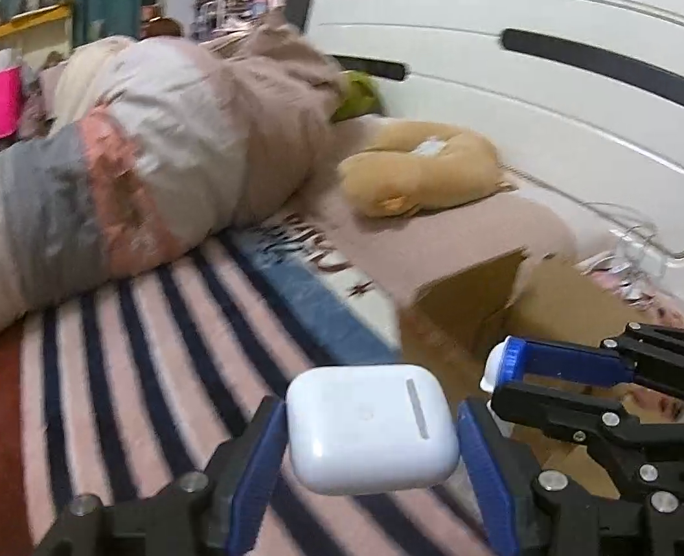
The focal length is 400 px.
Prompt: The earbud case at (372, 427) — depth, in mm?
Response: around 107 mm

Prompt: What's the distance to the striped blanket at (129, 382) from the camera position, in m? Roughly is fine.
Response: around 0.42 m

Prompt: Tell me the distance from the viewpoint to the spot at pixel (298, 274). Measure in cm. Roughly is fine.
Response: around 62 cm

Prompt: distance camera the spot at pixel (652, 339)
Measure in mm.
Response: around 156 mm

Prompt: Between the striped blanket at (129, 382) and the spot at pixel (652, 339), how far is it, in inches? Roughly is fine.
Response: around 20 in

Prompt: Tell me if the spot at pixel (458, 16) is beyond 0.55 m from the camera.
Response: yes

